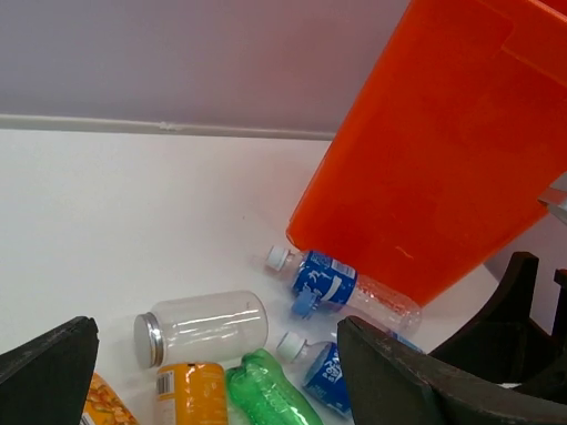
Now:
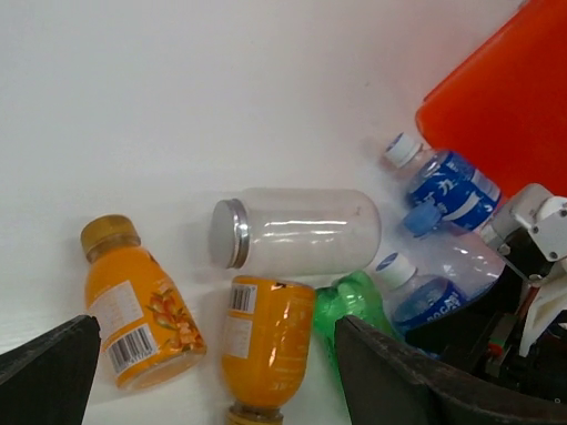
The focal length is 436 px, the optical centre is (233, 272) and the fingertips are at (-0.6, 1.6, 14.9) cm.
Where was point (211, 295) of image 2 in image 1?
[142, 395]
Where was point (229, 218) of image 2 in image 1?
[144, 327]
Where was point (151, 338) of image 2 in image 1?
[91, 422]
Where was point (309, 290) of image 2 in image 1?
[217, 366]
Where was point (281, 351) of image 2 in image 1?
[202, 417]
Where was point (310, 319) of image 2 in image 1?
[222, 389]
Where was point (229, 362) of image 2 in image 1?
out of view
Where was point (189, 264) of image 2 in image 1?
[121, 373]
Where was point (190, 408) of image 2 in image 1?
out of view
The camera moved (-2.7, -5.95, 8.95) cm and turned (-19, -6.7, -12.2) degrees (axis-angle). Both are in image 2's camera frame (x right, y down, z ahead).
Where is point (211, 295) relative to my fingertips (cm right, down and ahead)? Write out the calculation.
In image 1: (142, 395)
Lens distortion: small
Corrected for the turn = (142, 395) rotated by (19, 6.7, 12.2) degrees = (188, 232)
Parallax in y = 232 - 295 = -63 px
Pixels from centre = 232 - 272 = -40 px
Depth = (focal length · move down - pixels from centre · move ahead) / parallax = (436 · (-5.95) - (-40) · 8.95) / (-63) = (-2594.2 - (-358)) / (-63) = -2236.2 / (-63) = 35.5 cm
Right of the camera = (x - centre x) · depth / focal length = (211 - 233) · 35.5 / 436 = -1.8 cm
Down from the camera = (y - centre y) · depth / focal length = (295 - 272) · 35.5 / 436 = 1.9 cm
From the fingertips = (right, down, depth) - fingertips = (-1.8, 1.9, 35.5) - (-0.6, 1.6, 14.9) = (-1.2, 0.3, 20.6) cm
Between the fingers? no
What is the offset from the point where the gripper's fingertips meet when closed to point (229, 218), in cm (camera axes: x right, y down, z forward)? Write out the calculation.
In image 1: (144, 327)
Lens distortion: small
Corrected for the turn = (144, 327) rotated by (19, 6.7, 12.2) degrees = (201, 167)
Parallax in y = 167 - 218 = -51 px
Pixels from centre = 167 - 272 = -105 px
Depth = (focal length · move down - pixels from centre · move ahead) / parallax = (436 · (-5.95) - (-105) · 8.95) / (-51) = (-2594.2 - (-939.75)) / (-51) = -1654.45 / (-51) = 32.4 cm
Right of the camera = (x - centre x) · depth / focal length = (229 - 233) · 32.4 / 436 = -0.3 cm
Down from the camera = (y - centre y) · depth / focal length = (218 - 272) · 32.4 / 436 = -4.0 cm
From the fingertips = (right, down, depth) - fingertips = (-0.3, -4.0, 32.4) - (-0.6, 1.6, 14.9) = (0.3, -5.6, 17.5) cm
Between the fingers? no
